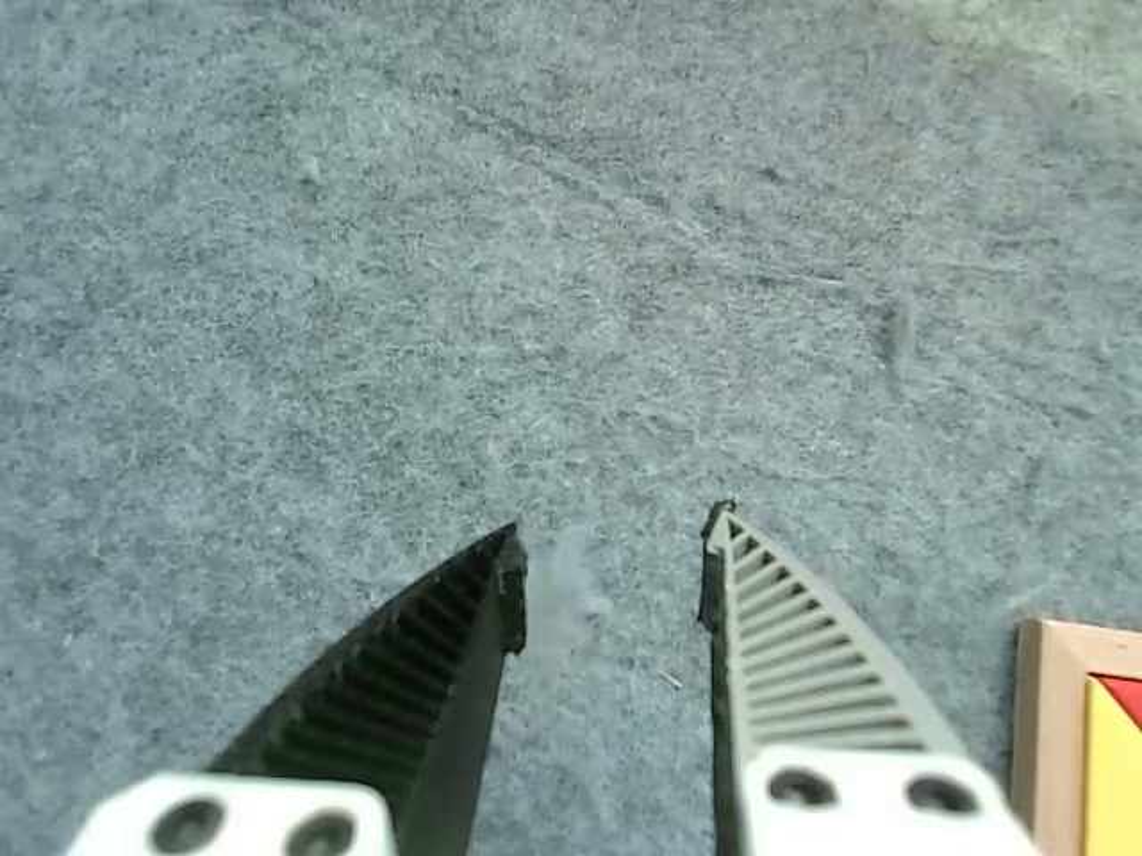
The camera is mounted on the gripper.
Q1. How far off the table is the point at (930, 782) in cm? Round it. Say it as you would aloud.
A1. nine centimetres

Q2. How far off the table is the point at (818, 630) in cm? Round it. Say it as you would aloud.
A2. seven centimetres

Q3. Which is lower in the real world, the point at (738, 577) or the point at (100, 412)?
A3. the point at (100, 412)

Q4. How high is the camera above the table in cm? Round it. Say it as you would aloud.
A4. eighteen centimetres

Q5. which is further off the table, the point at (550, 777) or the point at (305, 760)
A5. the point at (305, 760)

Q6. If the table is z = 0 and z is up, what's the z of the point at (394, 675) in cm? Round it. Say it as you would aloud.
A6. seven centimetres

